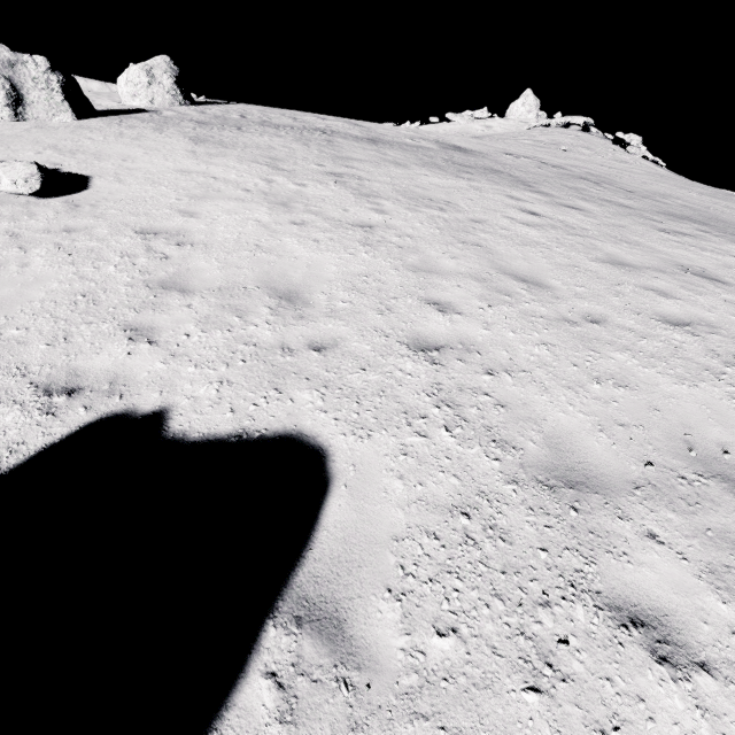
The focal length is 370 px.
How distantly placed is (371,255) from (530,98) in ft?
132

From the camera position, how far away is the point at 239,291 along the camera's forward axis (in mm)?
5594

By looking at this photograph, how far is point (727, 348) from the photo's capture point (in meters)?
5.25

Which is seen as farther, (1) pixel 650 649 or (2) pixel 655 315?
(2) pixel 655 315

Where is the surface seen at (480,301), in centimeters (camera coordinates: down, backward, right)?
(-104, -576, 177)

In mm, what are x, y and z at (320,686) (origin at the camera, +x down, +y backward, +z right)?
(1955, -2254, -285)

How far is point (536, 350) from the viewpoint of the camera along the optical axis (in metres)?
4.88

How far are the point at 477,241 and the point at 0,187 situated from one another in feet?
33.6

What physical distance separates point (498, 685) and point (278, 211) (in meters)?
8.49

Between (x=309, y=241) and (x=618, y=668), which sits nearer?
(x=618, y=668)

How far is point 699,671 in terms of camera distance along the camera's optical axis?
2389 millimetres

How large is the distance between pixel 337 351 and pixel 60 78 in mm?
17881

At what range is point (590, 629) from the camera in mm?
2525

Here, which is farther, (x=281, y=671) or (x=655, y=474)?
(x=655, y=474)

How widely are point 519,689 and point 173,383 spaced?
13.2ft

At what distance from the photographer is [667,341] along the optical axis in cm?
527

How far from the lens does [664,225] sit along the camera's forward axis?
1028 centimetres

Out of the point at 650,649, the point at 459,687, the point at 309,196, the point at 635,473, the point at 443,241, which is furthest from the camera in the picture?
the point at 309,196

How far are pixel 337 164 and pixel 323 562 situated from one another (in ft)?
39.4

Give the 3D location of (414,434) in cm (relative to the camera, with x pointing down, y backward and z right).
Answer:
(68, -371, 47)

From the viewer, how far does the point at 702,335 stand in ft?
17.9

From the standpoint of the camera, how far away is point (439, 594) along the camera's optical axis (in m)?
2.64

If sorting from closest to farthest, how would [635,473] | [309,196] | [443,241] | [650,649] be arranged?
1. [650,649]
2. [635,473]
3. [443,241]
4. [309,196]
